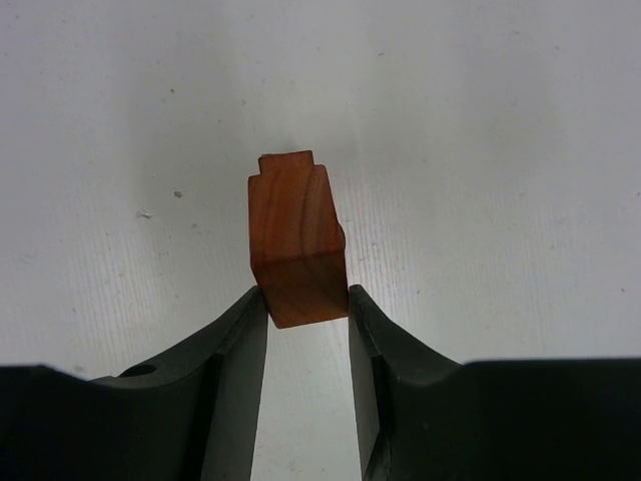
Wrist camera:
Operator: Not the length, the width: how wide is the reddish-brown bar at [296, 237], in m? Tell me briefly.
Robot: I'd say 0.030 m.
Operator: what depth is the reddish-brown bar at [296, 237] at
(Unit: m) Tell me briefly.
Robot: The reddish-brown bar at [296, 237] sits about 0.129 m away.
